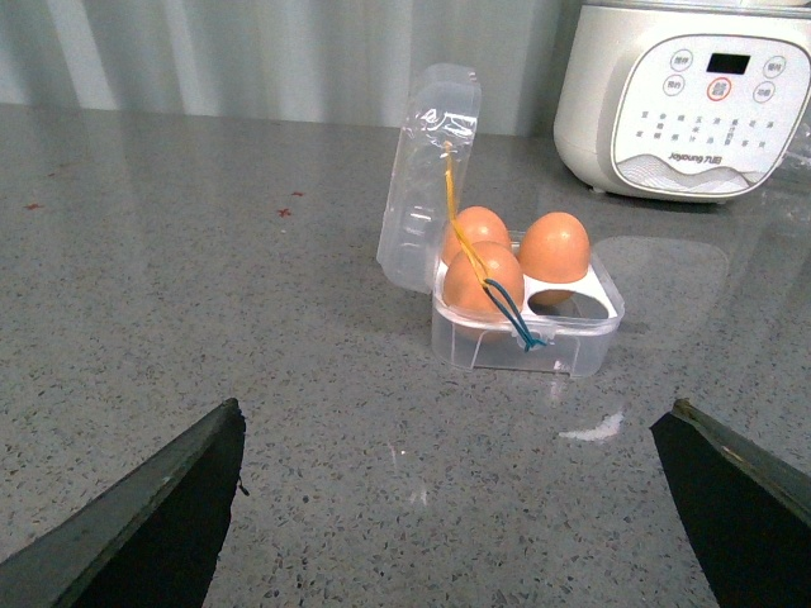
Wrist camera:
Prompt: Should a person facing the camera turn left to look at the white kitchen appliance seen at 682,104?
[a] yes
[b] no
Response: a

Prompt: From the camera's view, which side of the smooth orange-brown egg seen at 479,224 should I push, right or left, to slide it away from the white kitchen appliance seen at 682,104?
[a] left
[b] right
Response: b

